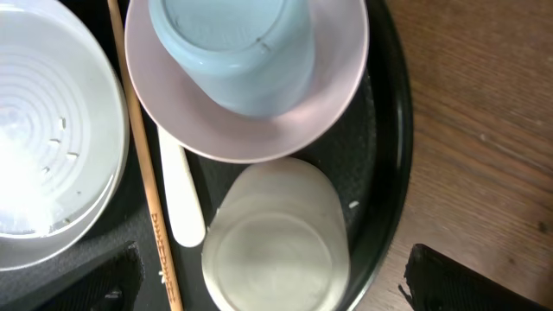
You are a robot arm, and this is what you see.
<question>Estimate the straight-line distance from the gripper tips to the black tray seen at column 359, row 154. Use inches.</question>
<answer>4 in</answer>
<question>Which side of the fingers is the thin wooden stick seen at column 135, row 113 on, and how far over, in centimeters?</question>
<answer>9 cm left</answer>
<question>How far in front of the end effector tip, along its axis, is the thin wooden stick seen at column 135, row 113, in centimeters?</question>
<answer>10 cm</answer>
